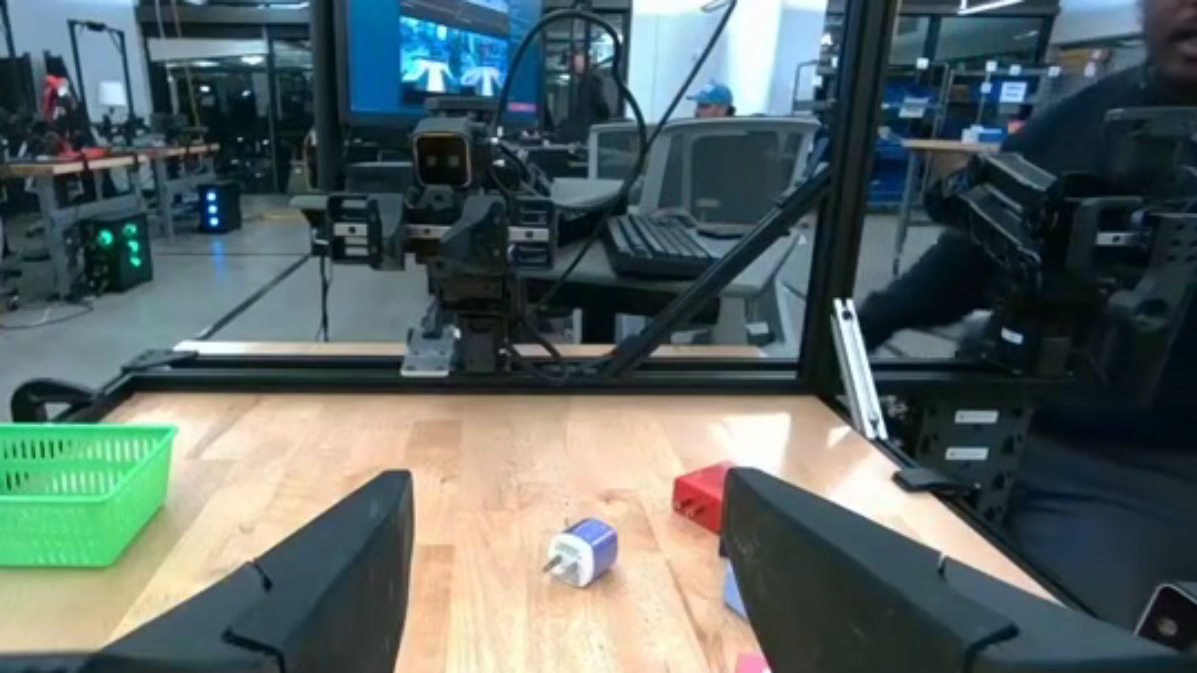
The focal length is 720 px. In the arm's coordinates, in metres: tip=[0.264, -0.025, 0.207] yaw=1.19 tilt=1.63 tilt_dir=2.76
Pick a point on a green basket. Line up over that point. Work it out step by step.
Green basket: at (21, 514)
Where the gripper would land: below the image
Error right in the image ≈ -0.296 m
Error up in the image ≈ 0.285 m
Image right, in the arm's axes = (cos(yaw), sin(yaw)) = (cos(1.19), sin(1.19)) = (0.372, 0.928)
Image up, in the arm's axes = (-sin(yaw), cos(yaw)) = (-0.928, 0.372)
Move = error right × image right + error up × image up = -0.296 × (0.372, 0.928) + 0.285 × (-0.928, 0.372) = (-0.375, -0.169) m
New position = tip + move = (0.264, -0.025) + (-0.375, -0.169) = (-0.111, -0.194) m
Distance to move = √((-0.375)² + (-0.169)²) = 0.411 m
Lined up already (within 0.02 m)? 0.411 ≥ 0.02, so no
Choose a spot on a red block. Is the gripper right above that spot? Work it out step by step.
Red block: at (698, 494)
Where the gripper would land: below the image
Error right in the image ≈ 0.137 m
Error up in the image ≈ 0.375 m
Image right, in the arm's axes = (cos(yaw), sin(yaw)) = (cos(1.19), sin(1.19)) = (0.372, 0.928)
Image up, in the arm's axes = (-sin(yaw), cos(yaw)) = (-0.928, 0.372)
Move = error right × image right + error up × image up = 0.137 × (0.372, 0.928) + 0.375 × (-0.928, 0.372) = (-0.297, 0.267) m
New position = tip + move = (0.264, -0.025) + (-0.297, 0.267) = (-0.033, 0.242) m
Distance to move = √((-0.297)² + 0.267²) = 0.399 m
Lined up (within 0.02 m)? 0.399 ≥ 0.02, so no
